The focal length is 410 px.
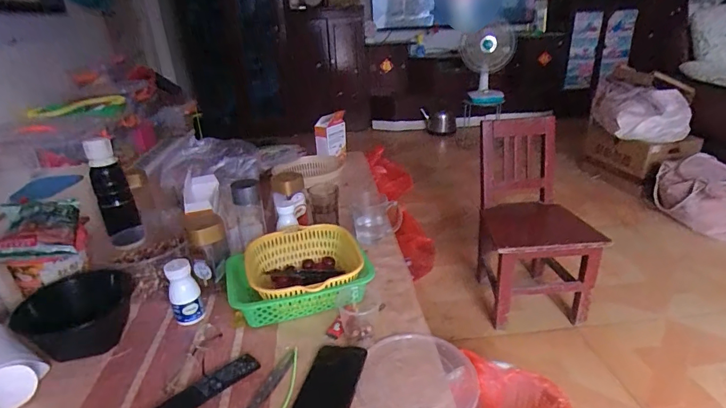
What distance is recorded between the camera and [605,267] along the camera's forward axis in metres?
1.537

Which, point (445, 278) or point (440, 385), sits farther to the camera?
point (445, 278)

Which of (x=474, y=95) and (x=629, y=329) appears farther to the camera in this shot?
(x=474, y=95)

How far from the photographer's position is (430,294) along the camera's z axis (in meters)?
1.465

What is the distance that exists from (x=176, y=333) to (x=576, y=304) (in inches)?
42.37

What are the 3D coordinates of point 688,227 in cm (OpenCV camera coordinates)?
(129.8, 9.2, 165.2)

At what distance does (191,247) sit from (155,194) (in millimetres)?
392

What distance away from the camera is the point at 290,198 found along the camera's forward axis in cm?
89.8

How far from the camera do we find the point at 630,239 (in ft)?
5.611

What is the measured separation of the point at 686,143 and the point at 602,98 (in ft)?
1.358

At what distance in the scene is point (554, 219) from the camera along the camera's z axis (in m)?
1.208

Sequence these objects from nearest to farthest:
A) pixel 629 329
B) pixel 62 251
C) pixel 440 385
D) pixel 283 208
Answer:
1. pixel 440 385
2. pixel 62 251
3. pixel 283 208
4. pixel 629 329

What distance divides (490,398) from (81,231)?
0.888 m

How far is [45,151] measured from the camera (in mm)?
1243

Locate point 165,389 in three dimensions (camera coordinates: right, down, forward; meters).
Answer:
(-0.272, 0.256, 0.571)

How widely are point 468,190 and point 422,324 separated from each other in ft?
4.457

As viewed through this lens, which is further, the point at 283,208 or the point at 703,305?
the point at 703,305

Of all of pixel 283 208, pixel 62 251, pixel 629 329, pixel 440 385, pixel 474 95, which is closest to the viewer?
pixel 440 385

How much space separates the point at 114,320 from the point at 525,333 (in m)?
1.080

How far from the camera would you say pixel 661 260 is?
1.558 metres

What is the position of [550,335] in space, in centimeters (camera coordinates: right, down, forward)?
(55.0, 38.6, 121.2)

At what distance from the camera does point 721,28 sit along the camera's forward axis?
196.0 centimetres

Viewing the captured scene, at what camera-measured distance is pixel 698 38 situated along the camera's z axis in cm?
201.6
